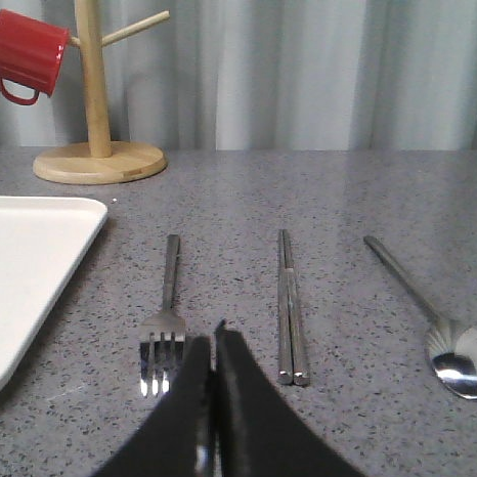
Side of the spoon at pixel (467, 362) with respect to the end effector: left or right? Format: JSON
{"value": "right"}
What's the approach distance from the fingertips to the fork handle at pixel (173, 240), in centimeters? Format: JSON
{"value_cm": 27.1}
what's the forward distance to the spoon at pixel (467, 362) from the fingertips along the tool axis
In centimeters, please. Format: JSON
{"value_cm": 11.5}
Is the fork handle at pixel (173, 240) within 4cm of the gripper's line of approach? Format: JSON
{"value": false}
